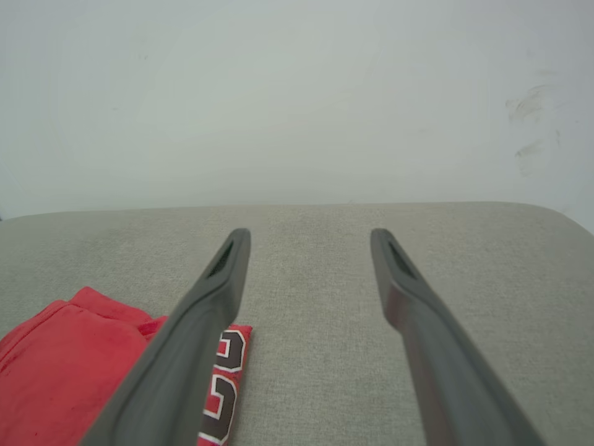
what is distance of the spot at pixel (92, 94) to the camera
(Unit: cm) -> 65.7
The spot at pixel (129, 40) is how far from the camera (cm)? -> 58.6
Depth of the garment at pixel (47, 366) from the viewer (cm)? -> 24.2
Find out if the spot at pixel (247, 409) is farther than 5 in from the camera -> Yes.
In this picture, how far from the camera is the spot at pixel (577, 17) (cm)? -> 45.5
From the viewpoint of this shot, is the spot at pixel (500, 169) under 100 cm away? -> Yes.
